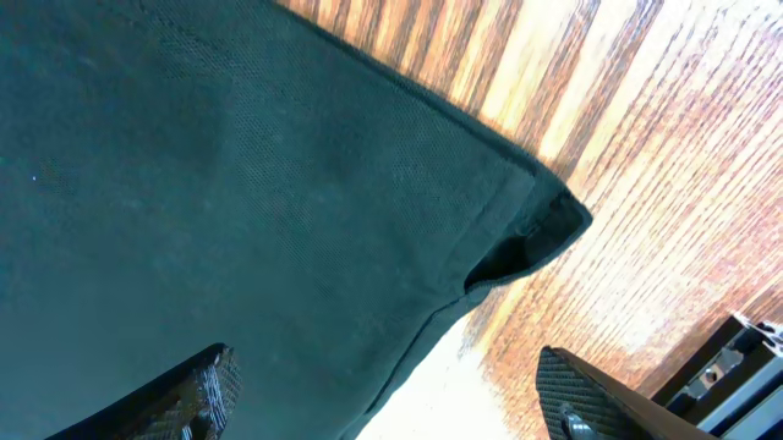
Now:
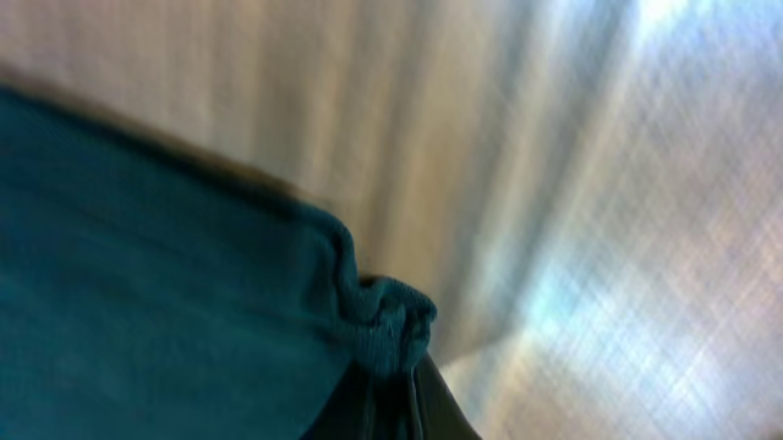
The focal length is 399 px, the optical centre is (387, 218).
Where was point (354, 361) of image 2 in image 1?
on the gripper
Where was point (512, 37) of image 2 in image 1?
out of view
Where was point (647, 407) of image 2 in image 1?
[640, 286]
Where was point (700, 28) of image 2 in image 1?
out of view
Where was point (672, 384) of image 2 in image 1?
[661, 269]
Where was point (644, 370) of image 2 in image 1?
[643, 256]
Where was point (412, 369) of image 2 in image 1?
on the gripper
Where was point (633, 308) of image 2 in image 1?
[644, 205]
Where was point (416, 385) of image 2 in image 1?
on the gripper
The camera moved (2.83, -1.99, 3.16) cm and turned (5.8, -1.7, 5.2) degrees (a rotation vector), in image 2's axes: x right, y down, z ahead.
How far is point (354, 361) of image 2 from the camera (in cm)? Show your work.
Same point in image 1: it moves with the camera, so can't triangulate
Estimated depth: about 8.2 cm
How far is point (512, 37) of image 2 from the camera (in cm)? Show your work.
Same point in image 1: out of view, so can't triangulate
Estimated depth: about 6.9 cm
